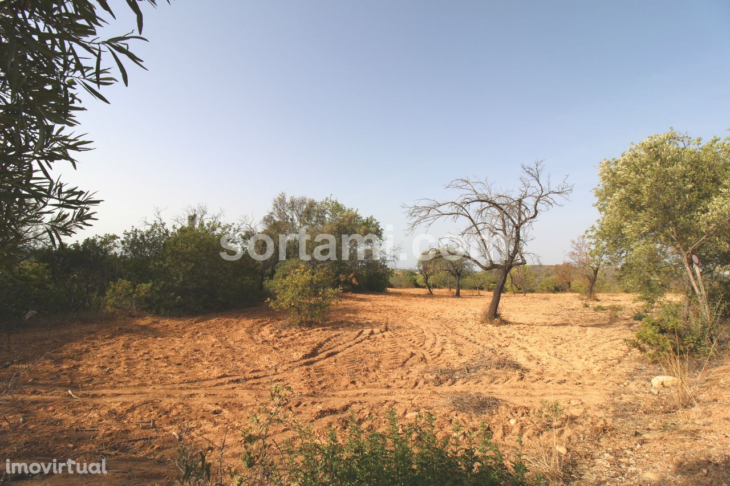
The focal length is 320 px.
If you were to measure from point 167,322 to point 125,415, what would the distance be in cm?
559

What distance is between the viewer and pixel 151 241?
11078 millimetres

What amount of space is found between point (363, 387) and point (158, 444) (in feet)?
8.95

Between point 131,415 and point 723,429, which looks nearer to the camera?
point 723,429

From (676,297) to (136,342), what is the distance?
53.5ft

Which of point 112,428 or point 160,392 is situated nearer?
point 112,428

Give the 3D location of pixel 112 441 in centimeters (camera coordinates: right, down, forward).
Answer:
(-255, 200, 319)

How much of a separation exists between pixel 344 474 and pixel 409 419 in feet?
6.54

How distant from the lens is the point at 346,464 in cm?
227

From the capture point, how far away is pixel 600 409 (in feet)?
13.8

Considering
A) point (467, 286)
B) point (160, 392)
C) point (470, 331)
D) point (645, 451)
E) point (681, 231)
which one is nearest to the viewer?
point (645, 451)

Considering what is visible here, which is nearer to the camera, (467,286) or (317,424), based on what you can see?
(317,424)

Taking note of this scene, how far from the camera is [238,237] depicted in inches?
530

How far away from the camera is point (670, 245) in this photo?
684cm

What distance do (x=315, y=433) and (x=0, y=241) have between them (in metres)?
3.21

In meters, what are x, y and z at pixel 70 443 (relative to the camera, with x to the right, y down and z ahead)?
(-2.85, 1.94, 3.06)

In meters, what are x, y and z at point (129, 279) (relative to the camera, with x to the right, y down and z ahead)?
(-7.24, 1.12, 9.75)

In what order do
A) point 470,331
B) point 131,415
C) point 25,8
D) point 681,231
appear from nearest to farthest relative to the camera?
1. point 25,8
2. point 131,415
3. point 681,231
4. point 470,331

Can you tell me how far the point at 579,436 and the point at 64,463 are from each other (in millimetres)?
5070

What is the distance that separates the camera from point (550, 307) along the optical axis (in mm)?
14648

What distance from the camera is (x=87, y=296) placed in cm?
887

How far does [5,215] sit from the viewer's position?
2.11m

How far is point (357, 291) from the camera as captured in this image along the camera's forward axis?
21281 mm
